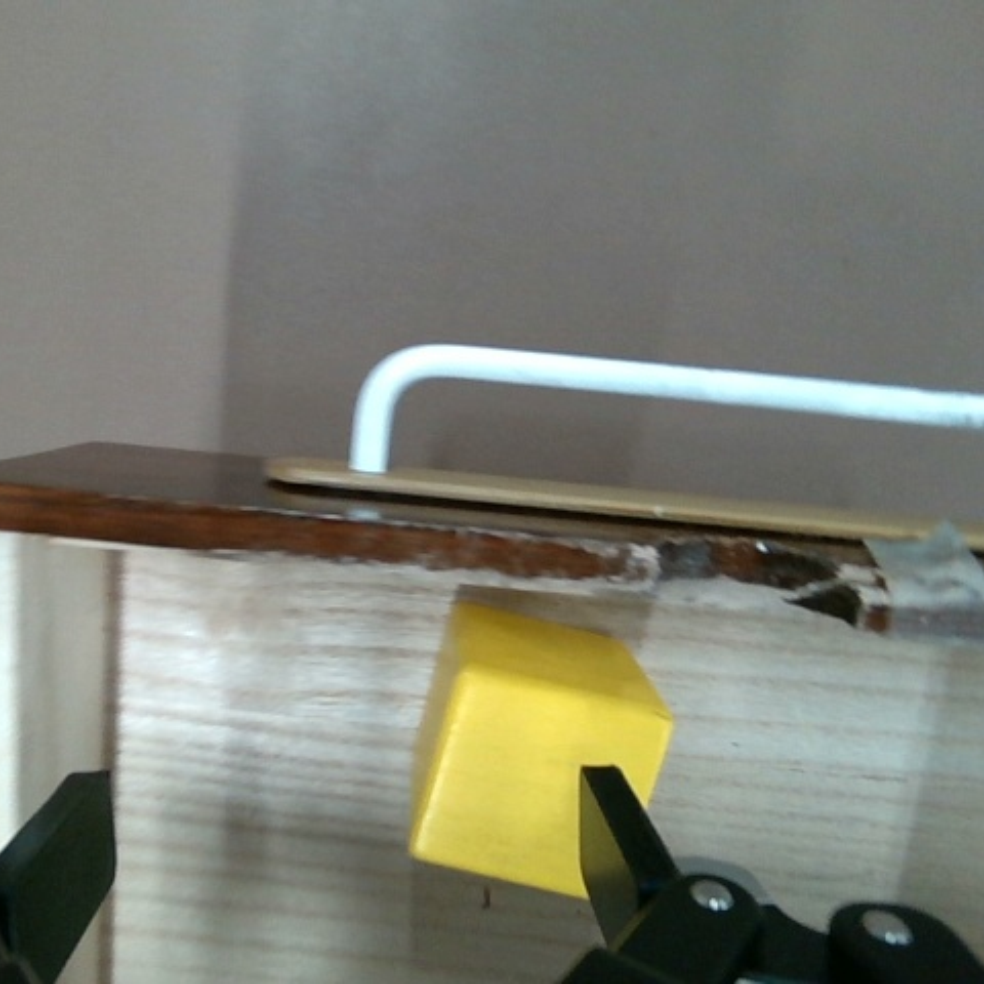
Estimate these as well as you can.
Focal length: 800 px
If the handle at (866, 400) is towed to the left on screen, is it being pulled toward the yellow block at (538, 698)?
yes
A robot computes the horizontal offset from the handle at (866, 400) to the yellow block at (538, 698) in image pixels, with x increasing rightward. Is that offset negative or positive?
negative
